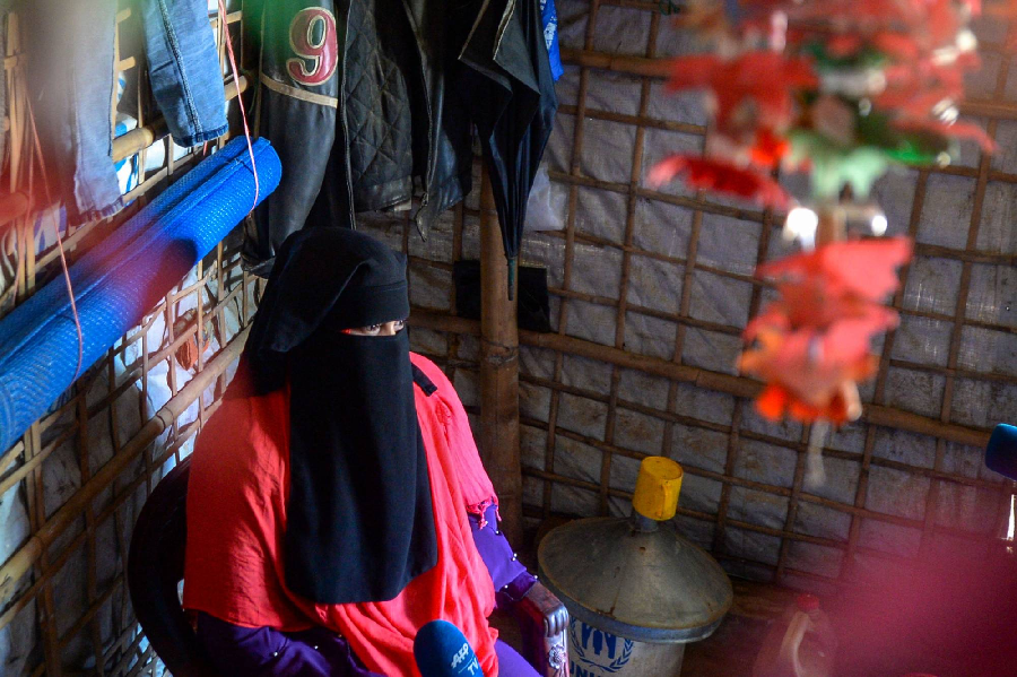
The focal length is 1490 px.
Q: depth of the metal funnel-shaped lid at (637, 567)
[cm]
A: Around 305.5 centimetres.
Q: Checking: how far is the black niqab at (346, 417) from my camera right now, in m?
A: About 2.331 metres from the camera.
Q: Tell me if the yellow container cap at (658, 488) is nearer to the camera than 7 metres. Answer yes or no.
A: Yes
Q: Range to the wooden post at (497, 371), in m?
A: Depth: 3.419 metres.
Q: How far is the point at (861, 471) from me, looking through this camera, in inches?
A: Its depth is about 130.4 inches.
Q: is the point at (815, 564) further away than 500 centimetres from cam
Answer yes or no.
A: No
